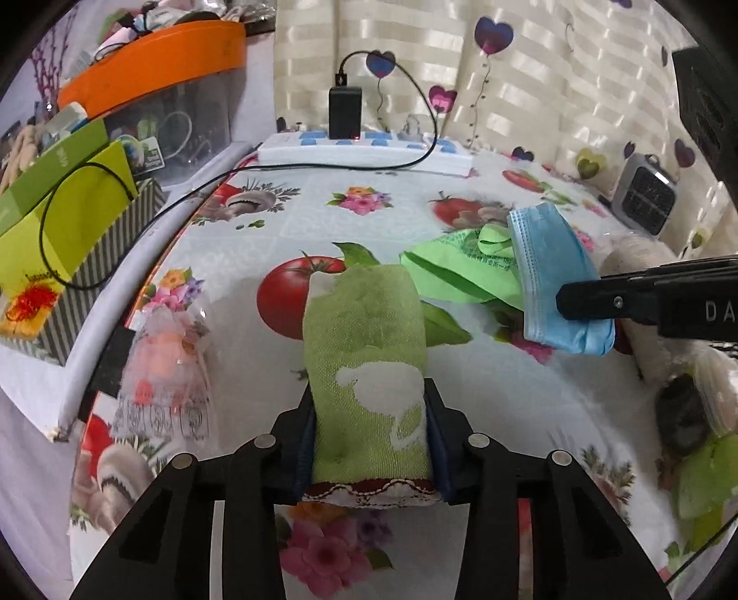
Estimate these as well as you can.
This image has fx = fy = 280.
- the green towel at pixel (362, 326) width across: 44 mm
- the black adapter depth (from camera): 253 mm
